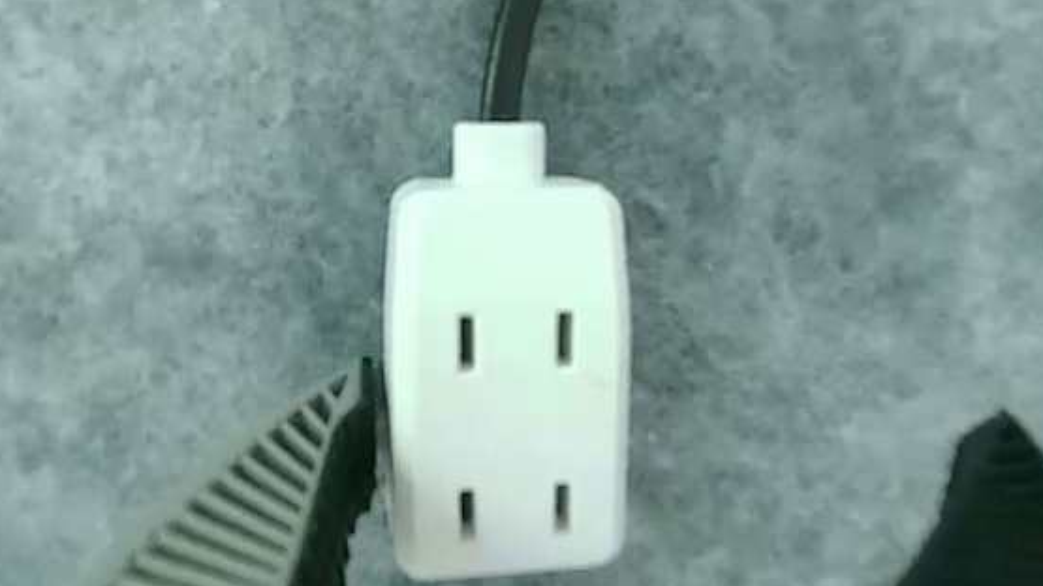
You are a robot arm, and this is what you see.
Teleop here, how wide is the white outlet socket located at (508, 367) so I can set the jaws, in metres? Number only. 0.029
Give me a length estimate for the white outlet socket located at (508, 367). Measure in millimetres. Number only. 53
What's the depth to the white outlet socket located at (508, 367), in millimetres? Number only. 100
